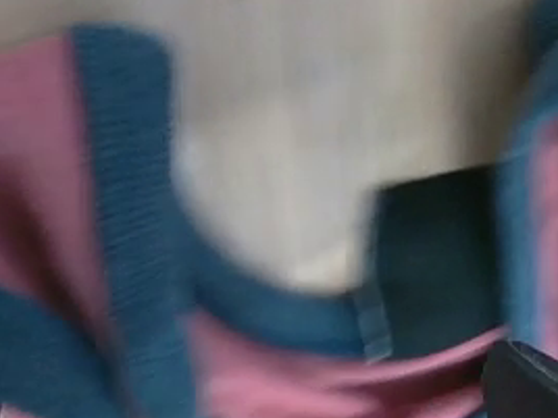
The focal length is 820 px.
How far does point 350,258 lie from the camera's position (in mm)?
181

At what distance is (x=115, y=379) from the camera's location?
0.451 ft

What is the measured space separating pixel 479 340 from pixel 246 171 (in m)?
0.076

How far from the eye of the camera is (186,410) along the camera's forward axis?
146 mm

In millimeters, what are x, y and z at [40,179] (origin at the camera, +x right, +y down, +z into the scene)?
(-36, -4, 123)

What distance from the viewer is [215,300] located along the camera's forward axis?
16.3 cm

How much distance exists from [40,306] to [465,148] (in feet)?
0.334

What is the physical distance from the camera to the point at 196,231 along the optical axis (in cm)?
15.6

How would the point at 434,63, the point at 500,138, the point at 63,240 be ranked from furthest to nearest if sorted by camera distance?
the point at 500,138, the point at 434,63, the point at 63,240

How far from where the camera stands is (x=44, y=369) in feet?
0.409

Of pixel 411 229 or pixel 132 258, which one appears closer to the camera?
pixel 132 258

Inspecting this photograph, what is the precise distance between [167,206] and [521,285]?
0.093 meters

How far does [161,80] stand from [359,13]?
4.3 cm

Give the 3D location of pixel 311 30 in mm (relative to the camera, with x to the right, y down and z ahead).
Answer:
(6, -32, 149)

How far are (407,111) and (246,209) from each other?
0.040m

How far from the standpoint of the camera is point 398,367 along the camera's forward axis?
18.7cm

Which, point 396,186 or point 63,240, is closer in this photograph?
point 63,240

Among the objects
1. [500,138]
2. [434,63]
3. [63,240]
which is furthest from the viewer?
[500,138]

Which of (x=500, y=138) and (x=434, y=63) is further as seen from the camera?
(x=500, y=138)

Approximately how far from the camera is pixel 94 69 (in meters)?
0.125

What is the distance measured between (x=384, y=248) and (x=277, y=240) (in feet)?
0.095

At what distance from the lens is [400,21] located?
15.8cm

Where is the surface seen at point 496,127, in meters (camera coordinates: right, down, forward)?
(0.049, -0.018, 0.186)
